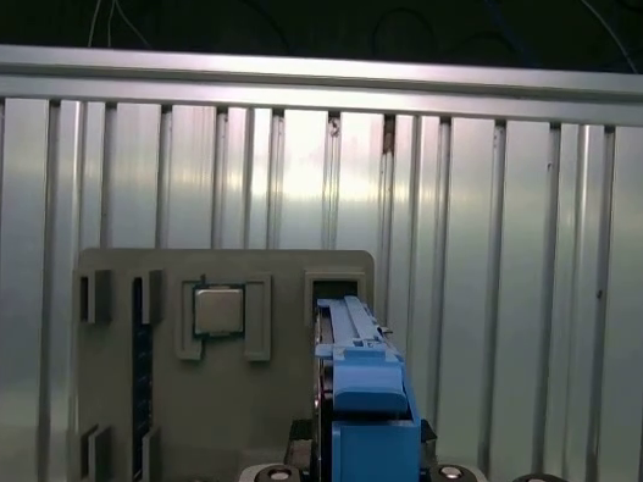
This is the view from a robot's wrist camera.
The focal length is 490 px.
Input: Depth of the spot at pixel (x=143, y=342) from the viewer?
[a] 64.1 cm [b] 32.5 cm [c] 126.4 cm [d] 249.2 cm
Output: [b]
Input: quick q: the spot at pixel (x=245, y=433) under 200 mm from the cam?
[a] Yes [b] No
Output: [b]
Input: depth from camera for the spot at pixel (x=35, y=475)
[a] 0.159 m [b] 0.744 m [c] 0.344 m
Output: [c]
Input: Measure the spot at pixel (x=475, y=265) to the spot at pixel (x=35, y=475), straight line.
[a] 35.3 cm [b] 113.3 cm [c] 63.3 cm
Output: [a]
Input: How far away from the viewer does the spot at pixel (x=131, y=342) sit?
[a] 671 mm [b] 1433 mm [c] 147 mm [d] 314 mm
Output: [d]
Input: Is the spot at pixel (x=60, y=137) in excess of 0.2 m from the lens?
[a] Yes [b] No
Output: [a]
